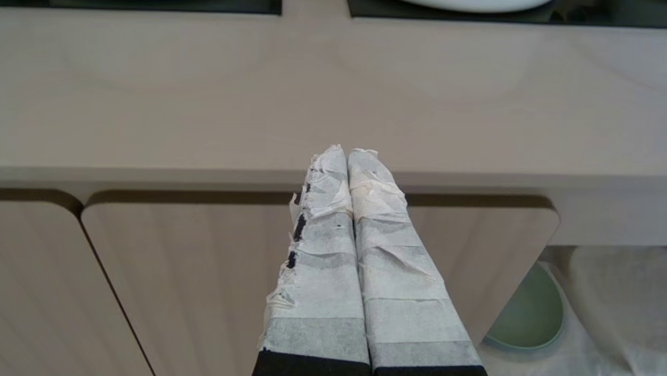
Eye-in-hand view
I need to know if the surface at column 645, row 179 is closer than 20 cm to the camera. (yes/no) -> no
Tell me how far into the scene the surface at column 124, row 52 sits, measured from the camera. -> 44.2 cm
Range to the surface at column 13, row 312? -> 44.3 cm
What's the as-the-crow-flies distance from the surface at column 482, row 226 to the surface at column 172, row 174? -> 26.6 cm
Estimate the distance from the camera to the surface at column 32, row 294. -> 42.0 cm
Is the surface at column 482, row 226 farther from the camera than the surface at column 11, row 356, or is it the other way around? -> the surface at column 11, row 356
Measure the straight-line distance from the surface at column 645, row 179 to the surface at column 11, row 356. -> 70.3 cm
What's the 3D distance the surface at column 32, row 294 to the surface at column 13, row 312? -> 5.1 cm
